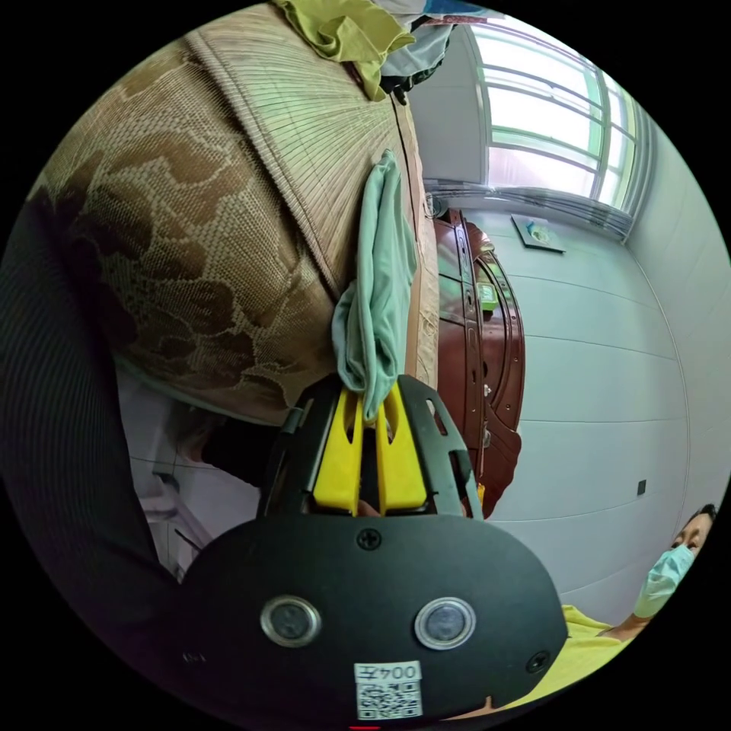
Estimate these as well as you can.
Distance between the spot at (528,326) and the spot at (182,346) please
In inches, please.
123.4 in

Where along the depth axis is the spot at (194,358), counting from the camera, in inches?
8.0 in from the camera.

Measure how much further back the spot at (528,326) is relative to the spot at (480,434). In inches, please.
Approximately 22.3 in.

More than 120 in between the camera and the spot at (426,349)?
No.

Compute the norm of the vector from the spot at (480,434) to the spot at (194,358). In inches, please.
Looks like 79.1 in.

